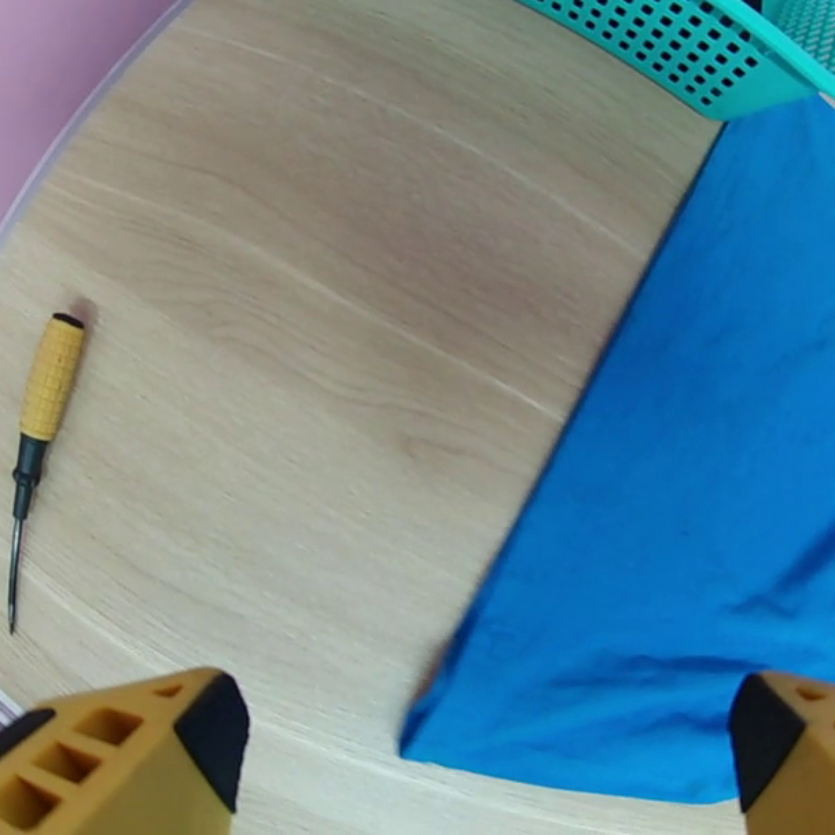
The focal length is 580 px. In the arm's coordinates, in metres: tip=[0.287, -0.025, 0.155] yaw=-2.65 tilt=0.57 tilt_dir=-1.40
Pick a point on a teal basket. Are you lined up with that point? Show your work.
Teal basket: at (728, 59)
Spot straight below the gripper: (416, 566)
Gap right in the picture ≈ 0.131 m
Gap up in the picture ≈ 0.229 m
Picture right, in the arm's axes = (cos(yaw), sin(yaw)) = (cos(-2.65), sin(-2.65)) = (-0.882, -0.472)
Picture up, in the arm's axes = (-sin(yaw), cos(yaw)) = (0.472, -0.882)
Move = gap right × picture right + gap up × picture up = 0.131 × (-0.882, -0.472) + 0.229 × (0.472, -0.882) = (-0.007, -0.264) m
Target = tip + move = (0.287, -0.025) + (-0.007, -0.264) = (0.280, -0.289) m
Length of the move = √((-0.007)² + (-0.264)²) = 0.264 m
Lined up (within 0.02 m)? 0.264 ≥ 0.02, so no
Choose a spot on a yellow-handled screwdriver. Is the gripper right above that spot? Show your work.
Yellow-handled screwdriver: at (50, 383)
Spot straight below the gripper: (416, 566)
Gap right in the picture ≈ -0.166 m
Gap up in the picture ≈ 0.074 m
Picture right, in the arm's axes = (cos(yaw), sin(yaw)) = (cos(-2.65), sin(-2.65)) = (-0.882, -0.472)
Picture up, in the arm's axes = (-sin(yaw), cos(yaw)) = (0.472, -0.882)
Move = gap right × picture right + gap up × picture up = -0.166 × (-0.882, -0.472) + 0.074 × (0.472, -0.882) = (0.181, 0.013) m
Target = tip + move = (0.287, -0.025) + (0.181, 0.013) = (0.468, -0.012) m
Length of the move = √(0.181² + 0.013²) = 0.181 m
Lined up (within 0.02 m)? 0.181 ≥ 0.02, so no
